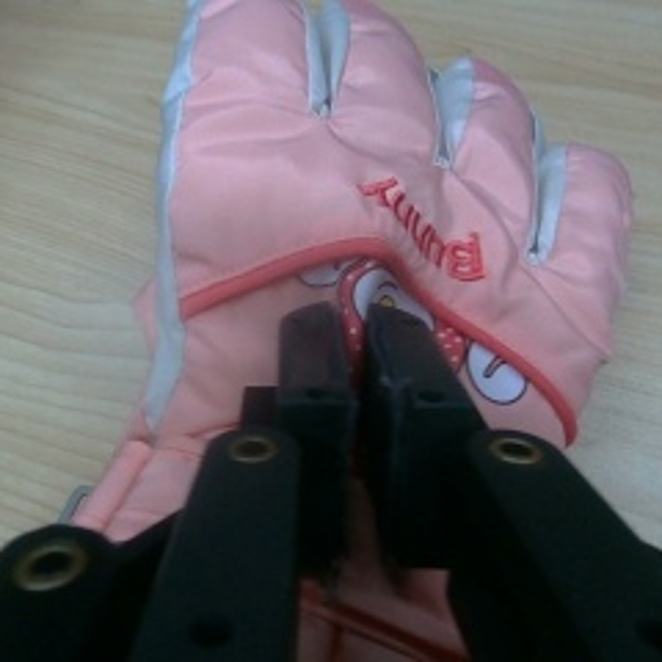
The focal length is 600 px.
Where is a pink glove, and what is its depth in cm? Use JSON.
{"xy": [368, 186], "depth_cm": 11.2}
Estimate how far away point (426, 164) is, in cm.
12.7
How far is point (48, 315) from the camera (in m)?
0.203
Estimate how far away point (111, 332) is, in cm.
19.7
